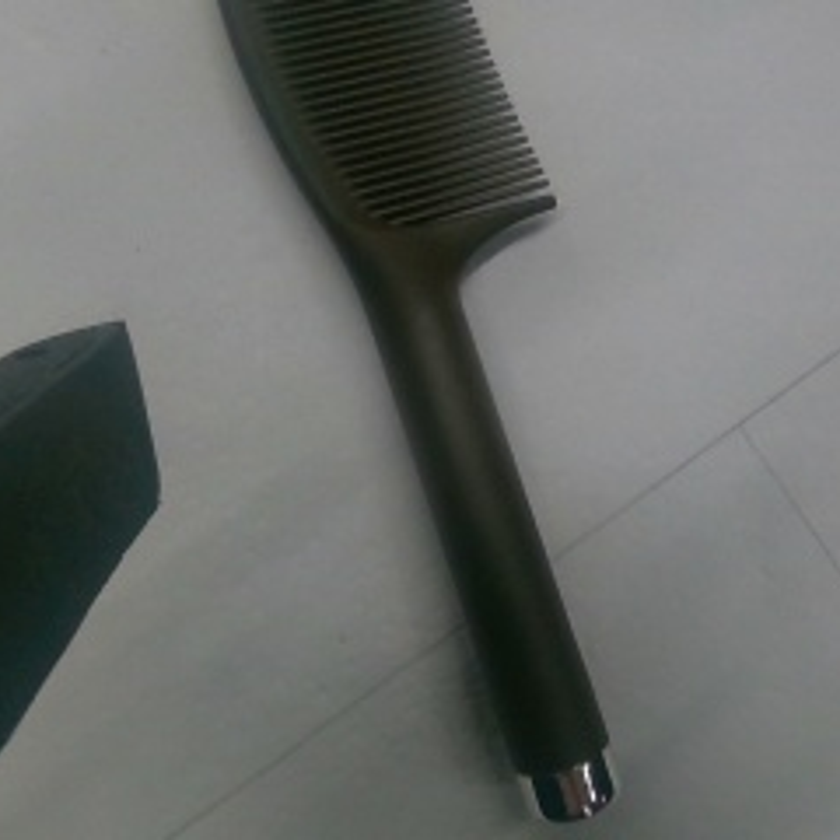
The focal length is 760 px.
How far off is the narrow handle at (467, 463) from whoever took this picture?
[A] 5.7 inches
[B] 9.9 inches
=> [A] 5.7 inches
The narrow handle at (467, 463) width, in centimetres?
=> 1.8 centimetres.
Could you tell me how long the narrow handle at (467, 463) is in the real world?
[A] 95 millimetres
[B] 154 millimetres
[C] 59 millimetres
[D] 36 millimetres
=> [A] 95 millimetres
